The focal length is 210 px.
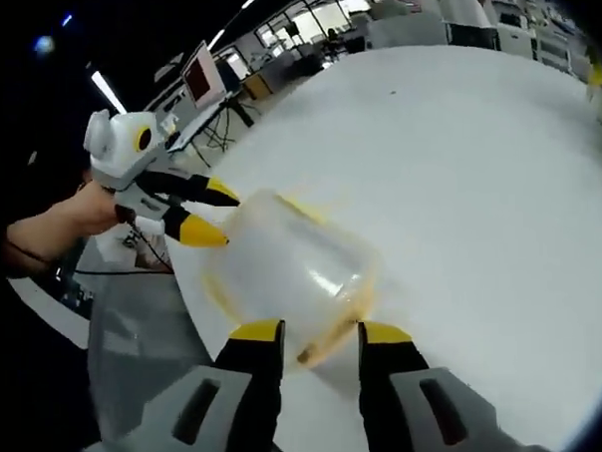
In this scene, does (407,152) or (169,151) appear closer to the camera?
(407,152)

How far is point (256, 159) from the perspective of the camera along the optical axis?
494 millimetres

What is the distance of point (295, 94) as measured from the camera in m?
0.729

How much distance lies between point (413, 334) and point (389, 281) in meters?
0.057

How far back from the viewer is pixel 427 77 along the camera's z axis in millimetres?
370

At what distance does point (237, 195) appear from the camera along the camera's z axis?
0.436 meters

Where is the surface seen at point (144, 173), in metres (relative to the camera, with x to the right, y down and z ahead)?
(-0.180, -0.060, 0.187)

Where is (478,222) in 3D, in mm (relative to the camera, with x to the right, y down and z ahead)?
(181, -5, 160)

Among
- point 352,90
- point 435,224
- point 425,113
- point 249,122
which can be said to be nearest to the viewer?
point 435,224

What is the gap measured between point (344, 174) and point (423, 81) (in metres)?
0.370

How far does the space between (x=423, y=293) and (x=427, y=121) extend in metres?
0.286

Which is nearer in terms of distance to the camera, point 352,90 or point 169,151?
point 352,90

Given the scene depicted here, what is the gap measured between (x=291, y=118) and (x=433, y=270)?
1.809 ft

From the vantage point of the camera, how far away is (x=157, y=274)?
0.380 meters

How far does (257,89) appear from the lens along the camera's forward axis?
4.241 meters

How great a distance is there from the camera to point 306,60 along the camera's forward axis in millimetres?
3877

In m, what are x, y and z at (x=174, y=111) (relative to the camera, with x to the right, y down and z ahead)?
(-3.209, -2.863, 4.044)

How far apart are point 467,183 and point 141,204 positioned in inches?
13.92

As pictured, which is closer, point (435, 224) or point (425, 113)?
point (435, 224)

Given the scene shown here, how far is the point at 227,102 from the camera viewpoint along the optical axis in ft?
1.994

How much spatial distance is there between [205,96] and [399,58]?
0.763 metres

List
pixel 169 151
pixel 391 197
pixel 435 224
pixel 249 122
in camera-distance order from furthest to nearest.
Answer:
pixel 249 122 → pixel 169 151 → pixel 391 197 → pixel 435 224

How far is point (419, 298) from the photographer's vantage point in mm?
159
